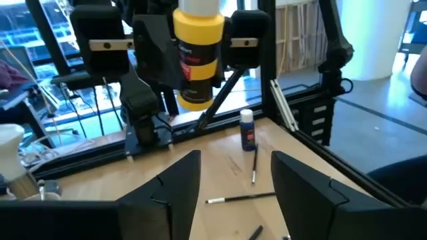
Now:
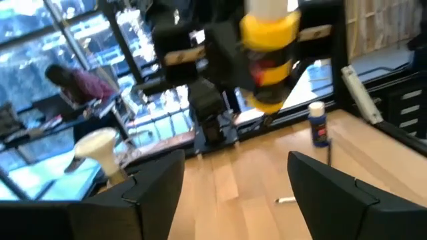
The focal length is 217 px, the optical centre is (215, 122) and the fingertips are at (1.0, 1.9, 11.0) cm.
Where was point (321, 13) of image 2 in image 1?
[250, 24]
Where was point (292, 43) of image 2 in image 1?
[220, 43]
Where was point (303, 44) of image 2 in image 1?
[235, 50]
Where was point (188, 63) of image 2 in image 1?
[116, 51]
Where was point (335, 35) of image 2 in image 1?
[263, 49]
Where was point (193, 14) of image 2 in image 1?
[130, 4]
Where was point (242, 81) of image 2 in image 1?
[171, 78]
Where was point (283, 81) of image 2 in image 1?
[210, 79]
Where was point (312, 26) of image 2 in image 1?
[242, 36]
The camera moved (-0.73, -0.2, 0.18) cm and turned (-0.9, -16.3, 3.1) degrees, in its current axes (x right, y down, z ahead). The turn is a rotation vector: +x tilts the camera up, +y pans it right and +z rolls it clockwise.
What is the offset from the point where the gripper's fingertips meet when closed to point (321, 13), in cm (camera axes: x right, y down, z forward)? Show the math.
Match in image 1: (250, 24)
Lens distortion: small
Corrected for the turn = (250, 24) rotated by (0.9, 16.3, -3.1) degrees = (313, 7)
Shift in x = 313 - 321 = -8 px, too small to triangulate
Depth by eye ≈ 20.7 cm
Right of the camera = (x - centre x) · depth / focal length = (321 - 215) · 20.7 / 217 = 10.1 cm
Down from the camera = (y - centre y) · depth / focal length = (13 - 122) · 20.7 / 217 = -10.4 cm
From the fingertips = (right, down, depth) - fingertips = (10.1, -10.4, 20.7) - (1.0, 1.9, 11.0) = (9.1, -12.3, 9.7) cm
Between the fingers? no
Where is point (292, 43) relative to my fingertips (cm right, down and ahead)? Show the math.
Match in image 1: (220, 43)
Lens distortion: small, but there's too little parallax to triangulate reliably
Depth by eye ≈ 13.9 cm
Right of the camera = (x - centre x) · depth / focal length = (292 - 215) · 13.9 / 217 = 4.9 cm
Down from the camera = (y - centre y) · depth / focal length = (43 - 122) · 13.9 / 217 = -5.1 cm
From the fingertips = (right, down, depth) - fingertips = (4.9, -5.1, 13.9) - (1.0, 1.9, 11.0) = (3.9, -7.0, 2.9) cm
Between the fingers? no
